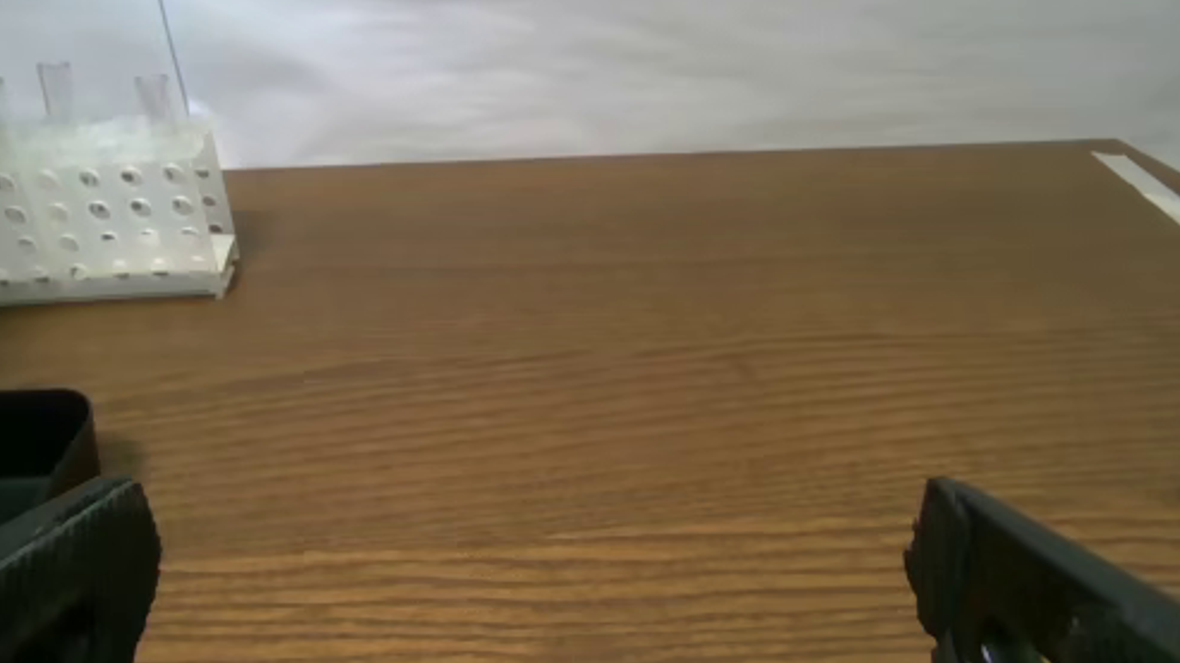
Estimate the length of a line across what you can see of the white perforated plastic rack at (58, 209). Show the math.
Actual size ≈ 10.0 cm
Edge pixels: (33, 127), (45, 303)
Size in pixels = √((45 - 33)² + (303 - 127)²) = 176 px
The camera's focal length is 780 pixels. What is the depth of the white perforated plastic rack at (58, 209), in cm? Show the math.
Depth = focal length · actual size / size in pixels = 780 · 10.0 / 176 = 44.3 cm
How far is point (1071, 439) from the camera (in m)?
0.358
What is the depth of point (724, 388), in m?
0.388
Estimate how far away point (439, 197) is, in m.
0.572
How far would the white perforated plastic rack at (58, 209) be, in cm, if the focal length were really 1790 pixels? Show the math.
Depth = focal length · actual size / size in pixels = 1790 · 10.0 / 176 = 101.7 cm
